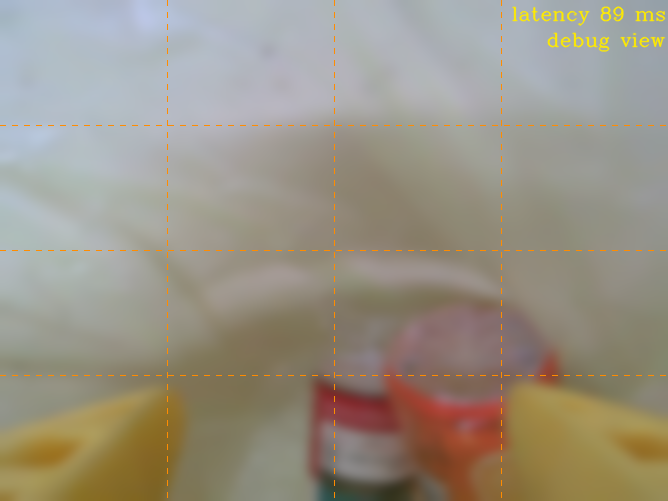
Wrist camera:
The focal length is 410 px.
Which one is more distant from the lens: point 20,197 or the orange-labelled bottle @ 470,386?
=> The orange-labelled bottle @ 470,386
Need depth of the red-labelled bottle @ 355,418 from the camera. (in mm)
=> Around 193 mm
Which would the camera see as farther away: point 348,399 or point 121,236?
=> Point 348,399
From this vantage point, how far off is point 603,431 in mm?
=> Around 67 mm
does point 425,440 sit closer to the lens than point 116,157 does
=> Nope
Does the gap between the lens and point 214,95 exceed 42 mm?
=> Yep
